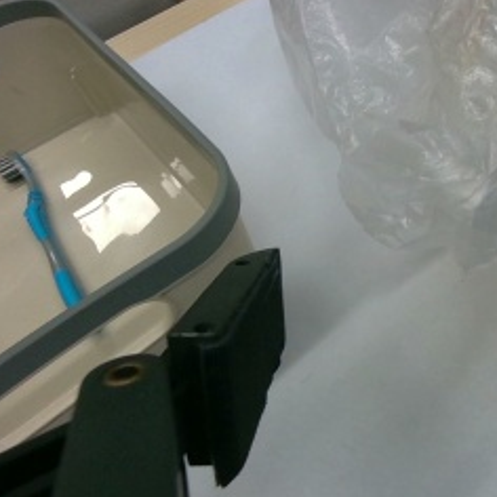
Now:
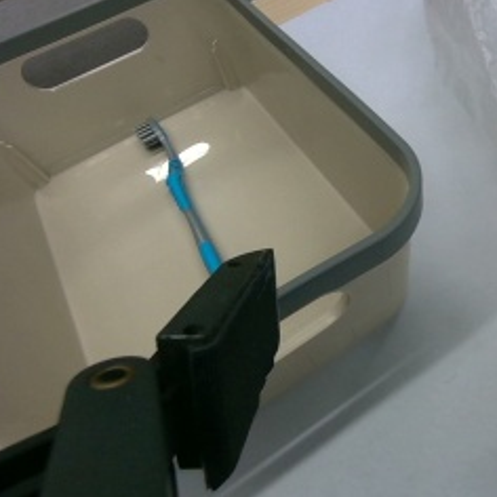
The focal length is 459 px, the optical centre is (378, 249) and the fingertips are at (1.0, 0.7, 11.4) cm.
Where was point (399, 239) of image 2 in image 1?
[213, 238]
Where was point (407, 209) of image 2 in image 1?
[216, 205]
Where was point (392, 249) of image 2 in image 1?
[207, 251]
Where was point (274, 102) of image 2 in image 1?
[136, 124]
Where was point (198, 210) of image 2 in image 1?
[55, 239]
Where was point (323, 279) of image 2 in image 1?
[131, 287]
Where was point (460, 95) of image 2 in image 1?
[304, 97]
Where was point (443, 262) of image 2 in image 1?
[303, 264]
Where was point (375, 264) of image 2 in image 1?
[190, 268]
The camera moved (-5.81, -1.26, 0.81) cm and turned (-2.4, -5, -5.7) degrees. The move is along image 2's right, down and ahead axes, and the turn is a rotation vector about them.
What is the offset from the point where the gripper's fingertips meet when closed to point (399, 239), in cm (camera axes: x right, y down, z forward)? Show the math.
In image 1: (213, 238)
Lens distortion: small
With the camera's turn undone = (213, 238) rotated by (2.4, 5, 5.7) degrees = (259, 205)
Shift in x = 259 - 399 = -140 px
Pixels from centre = 259 - 378 = -119 px
Depth = (focal length * move right - pixels from centre * move ahead) / shift = (459 * (-5.81) - (-119) * 0.81) / (-140) = (-2666.79 - (-96.39)) / (-140) = -2570.4 / (-140) = 18.4 cm
Right of the camera = (x - centre x) * depth / focal length = (399 - 378) * 18.4 / 459 = 0.8 cm
Down from the camera = (y - centre y) * depth / focal length = (239 - 249) * 18.4 / 459 = -0.4 cm
From the fingertips = (right, down, depth) - fingertips = (0.8, -0.4, 18.4) - (1.0, 0.7, 11.4) = (-0.2, -1.1, 7.0) cm
Between the fingers? no
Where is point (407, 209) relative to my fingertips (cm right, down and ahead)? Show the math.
In image 1: (216, 205)
Lens distortion: small
With the camera's turn undone = (216, 205) rotated by (2.4, 5, 5.7) degrees = (265, 173)
Shift in x = 265 - 407 = -142 px
Pixels from centre = 265 - 378 = -113 px
Depth = (focal length * move right - pixels from centre * move ahead) / shift = (459 * (-5.81) - (-113) * 0.81) / (-142) = (-2666.79 - (-91.53)) / (-142) = -2575.26 / (-142) = 18.1 cm
Right of the camera = (x - centre x) * depth / focal length = (407 - 378) * 18.1 / 459 = 1.1 cm
Down from the camera = (y - centre y) * depth / focal length = (209 - 249) * 18.1 / 459 = -1.6 cm
From the fingertips = (right, down, depth) - fingertips = (1.1, -1.6, 18.1) - (1.0, 0.7, 11.4) = (0.1, -2.3, 6.7) cm
Between the fingers? no
